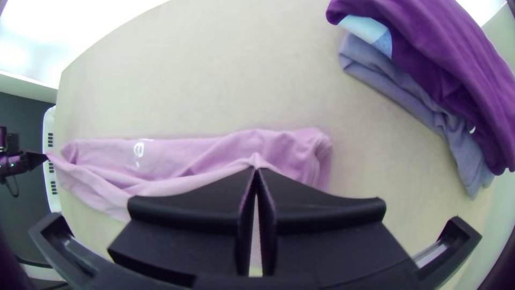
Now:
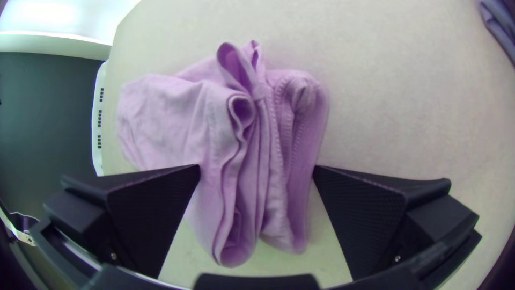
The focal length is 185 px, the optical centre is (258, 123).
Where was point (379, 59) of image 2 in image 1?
[241, 122]
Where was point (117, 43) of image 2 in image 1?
[64, 91]
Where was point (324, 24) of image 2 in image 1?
[208, 101]
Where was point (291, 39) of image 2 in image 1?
[189, 113]
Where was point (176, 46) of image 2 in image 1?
[117, 110]
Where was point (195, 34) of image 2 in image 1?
[130, 102]
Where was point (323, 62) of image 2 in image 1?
[208, 127]
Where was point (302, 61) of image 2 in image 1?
[196, 128]
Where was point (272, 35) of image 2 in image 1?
[179, 109]
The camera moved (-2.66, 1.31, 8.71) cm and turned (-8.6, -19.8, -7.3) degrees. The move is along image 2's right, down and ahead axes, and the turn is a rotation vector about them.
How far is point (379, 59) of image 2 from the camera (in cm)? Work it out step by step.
Same point in image 1: (241, 122)
Lens distortion: too large to triangulate
Depth by eye ≈ 9.2 cm
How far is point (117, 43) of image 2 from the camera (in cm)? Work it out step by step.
Same point in image 1: (64, 91)
Lens distortion: too large to triangulate
Depth by eye ≈ 42.1 cm
